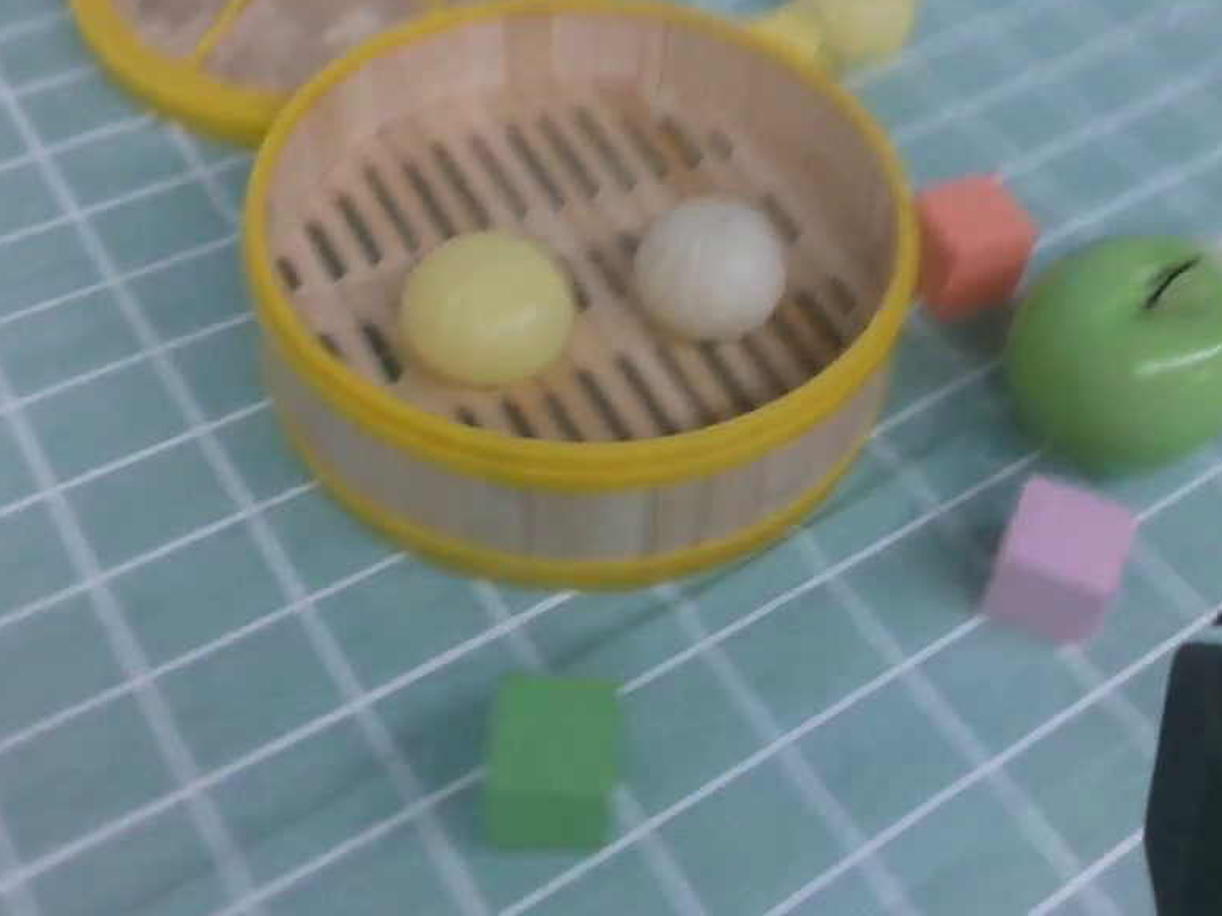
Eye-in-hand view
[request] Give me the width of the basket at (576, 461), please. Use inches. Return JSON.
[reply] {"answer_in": 7.9}
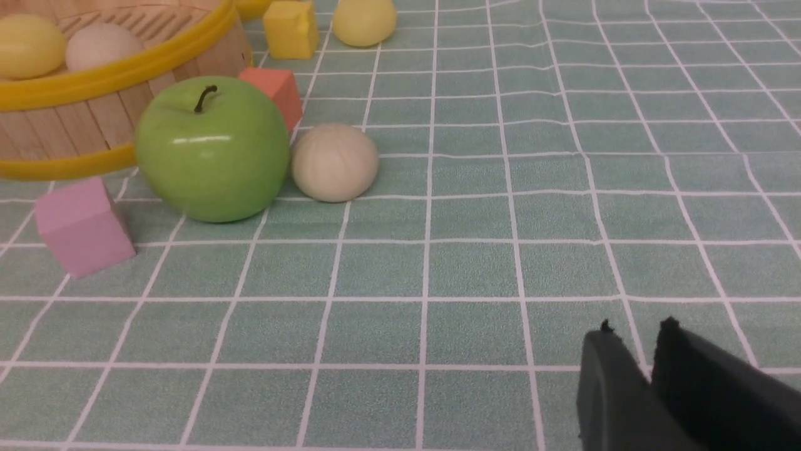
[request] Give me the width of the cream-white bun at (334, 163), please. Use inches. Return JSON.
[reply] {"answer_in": 2.1}
